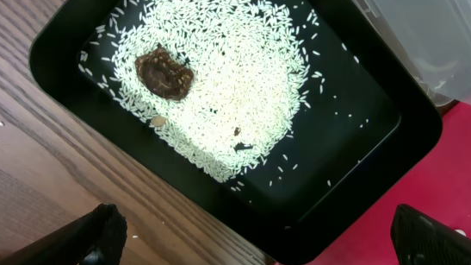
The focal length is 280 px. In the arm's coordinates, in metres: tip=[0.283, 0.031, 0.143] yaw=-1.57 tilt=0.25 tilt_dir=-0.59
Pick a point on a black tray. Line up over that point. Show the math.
Black tray: pixel (301, 212)
Spot straight below the gripper: (233, 116)
Error right in the image ≈ 0.067 m
Error up in the image ≈ -0.103 m
Image right, in the arm's axes = (cos(yaw), sin(yaw)) = (cos(-1.57), sin(-1.57)) = (0.001, -1.000)
Image up, in the arm's axes = (-sin(yaw), cos(yaw)) = (1.000, 0.001)
Move = error right × image right + error up × image up = 0.067 × (0.001, -1.000) + (-0.103) × (1.000, 0.001) = (-0.103, -0.067) m
New position = tip + move = (0.283, 0.031) + (-0.103, -0.067) = (0.180, -0.036) m
Distance to move = √((-0.103)² + (-0.067)²) = 0.123 m
Lined up to begin with (within 0.02 m)? 0.123 ≥ 0.02, so no
